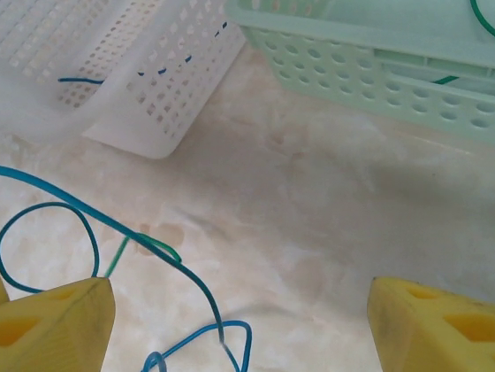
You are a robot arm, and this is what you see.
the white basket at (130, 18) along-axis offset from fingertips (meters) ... 0.34
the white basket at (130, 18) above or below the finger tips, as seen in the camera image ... above
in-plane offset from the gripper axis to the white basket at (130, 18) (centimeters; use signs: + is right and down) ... [-12, -5]
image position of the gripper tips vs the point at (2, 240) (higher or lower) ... lower
